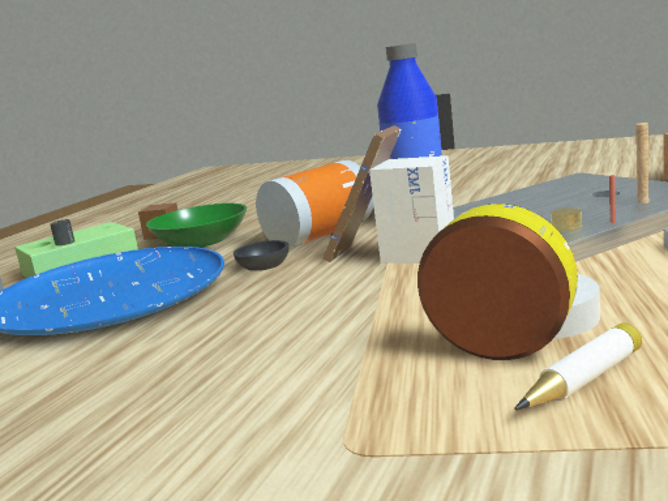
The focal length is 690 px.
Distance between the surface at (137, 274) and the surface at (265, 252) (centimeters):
12.5
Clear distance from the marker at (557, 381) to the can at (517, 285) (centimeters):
1.4
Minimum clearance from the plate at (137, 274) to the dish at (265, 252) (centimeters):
1.0
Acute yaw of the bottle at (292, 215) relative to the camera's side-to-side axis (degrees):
42
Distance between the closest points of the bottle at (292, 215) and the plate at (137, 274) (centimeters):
6.6
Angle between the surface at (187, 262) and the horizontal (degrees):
15
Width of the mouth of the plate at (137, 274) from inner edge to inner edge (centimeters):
20.2
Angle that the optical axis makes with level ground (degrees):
16
